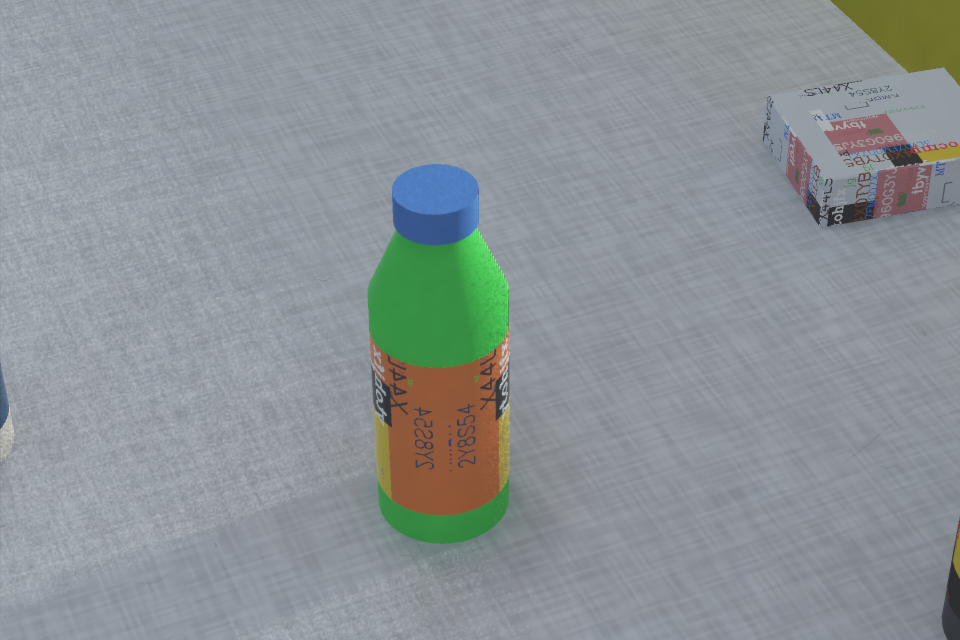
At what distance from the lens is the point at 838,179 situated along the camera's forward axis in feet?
3.098

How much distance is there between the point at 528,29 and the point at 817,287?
9.74 inches

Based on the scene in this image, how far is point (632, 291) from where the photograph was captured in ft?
3.037

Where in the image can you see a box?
(869,145)

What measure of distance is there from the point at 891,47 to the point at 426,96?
59.3 centimetres

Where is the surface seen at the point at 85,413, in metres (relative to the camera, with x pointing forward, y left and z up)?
(0.867, 0.160, -0.038)

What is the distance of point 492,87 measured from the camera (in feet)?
3.453

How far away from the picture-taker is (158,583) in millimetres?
793

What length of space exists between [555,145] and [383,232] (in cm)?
10.4

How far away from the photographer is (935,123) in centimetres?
97.7

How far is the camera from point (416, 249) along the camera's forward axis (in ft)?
2.415

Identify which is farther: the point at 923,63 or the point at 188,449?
the point at 923,63

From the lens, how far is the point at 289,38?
1.090m

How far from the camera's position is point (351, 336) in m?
0.904

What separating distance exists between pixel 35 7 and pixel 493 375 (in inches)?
18.14

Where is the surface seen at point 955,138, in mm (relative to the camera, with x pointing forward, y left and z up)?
(967, -215, 82)

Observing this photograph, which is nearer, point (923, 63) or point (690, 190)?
point (690, 190)

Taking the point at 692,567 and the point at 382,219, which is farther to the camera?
the point at 382,219
